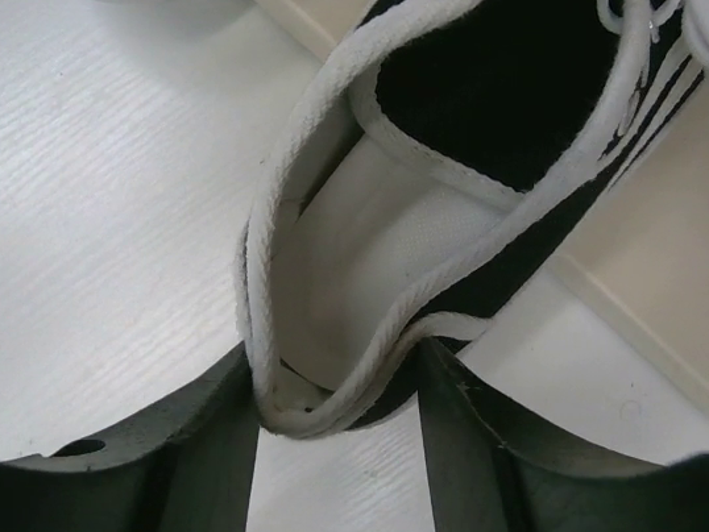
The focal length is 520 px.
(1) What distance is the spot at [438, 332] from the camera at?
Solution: That's 134 millimeters.
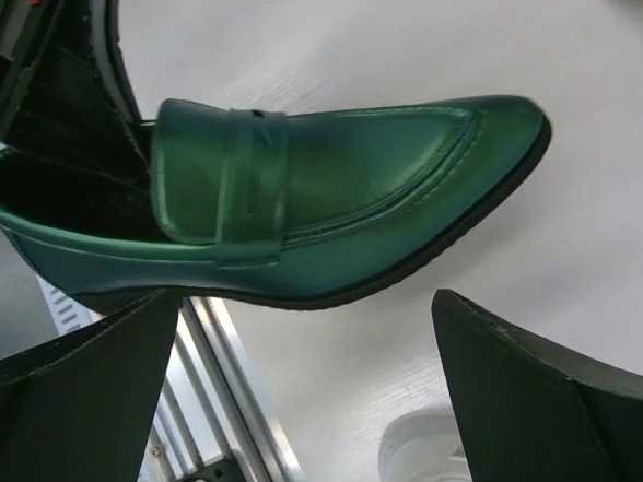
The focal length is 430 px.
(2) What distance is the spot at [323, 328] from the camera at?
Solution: That's 369 millimeters.
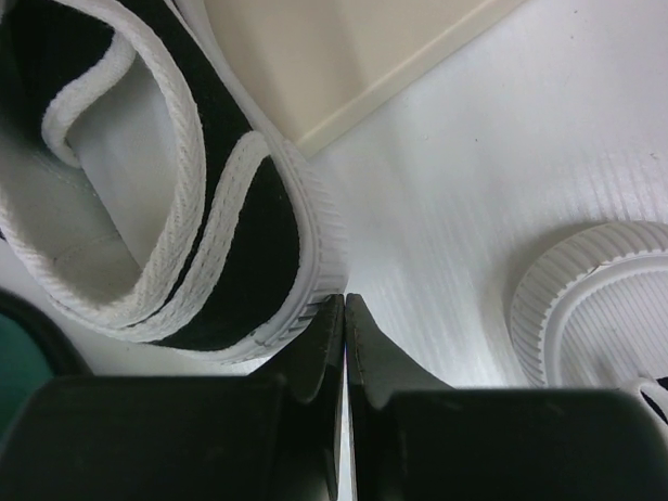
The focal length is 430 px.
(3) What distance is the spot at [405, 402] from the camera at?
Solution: That's 32 millimeters.
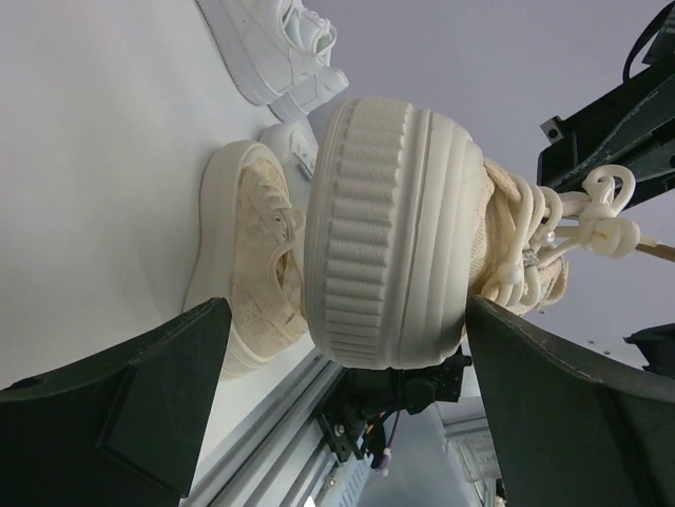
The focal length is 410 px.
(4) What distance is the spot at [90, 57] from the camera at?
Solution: That's 330 millimeters.
